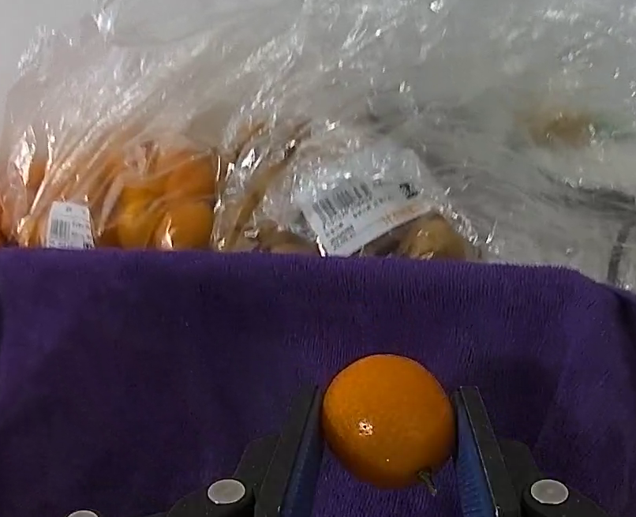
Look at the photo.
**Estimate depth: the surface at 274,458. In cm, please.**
8.7cm

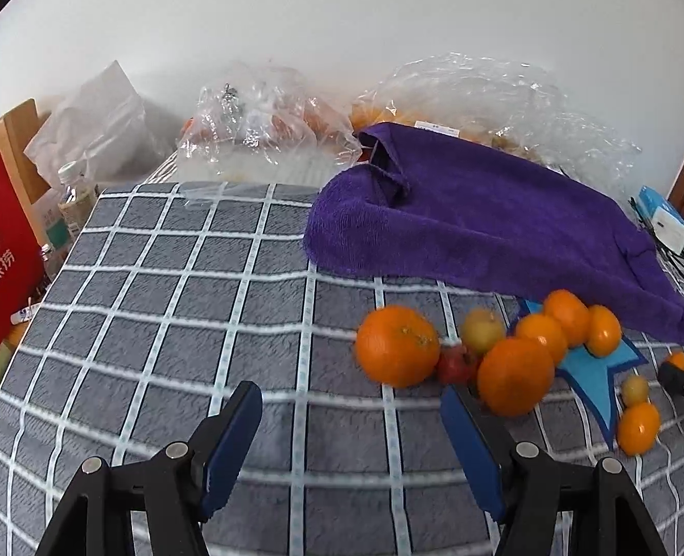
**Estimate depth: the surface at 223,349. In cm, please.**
15.6cm

